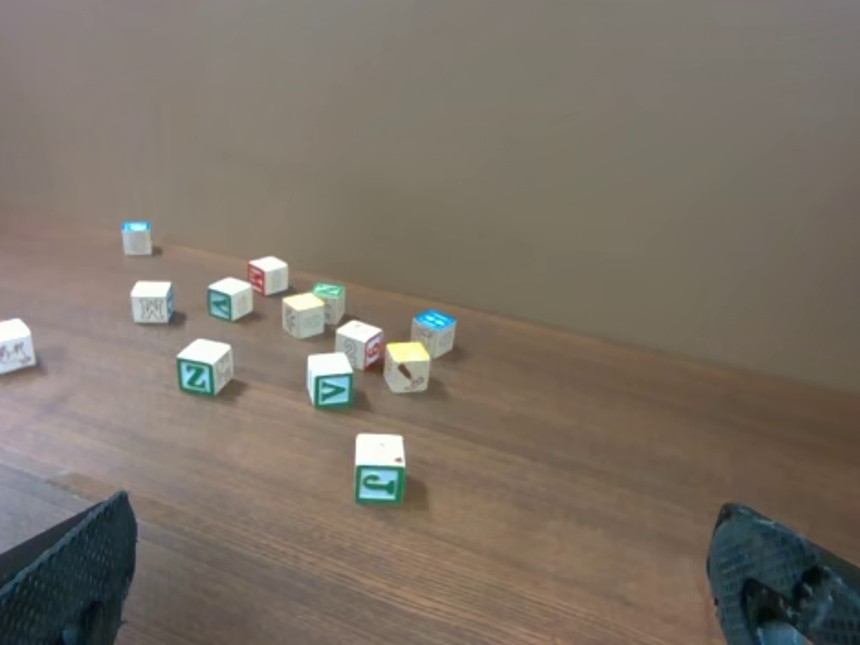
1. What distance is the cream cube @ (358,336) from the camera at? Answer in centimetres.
50.0 cm
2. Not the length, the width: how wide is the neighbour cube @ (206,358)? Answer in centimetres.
4.0 cm
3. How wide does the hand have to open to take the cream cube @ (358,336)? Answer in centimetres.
3.9 cm
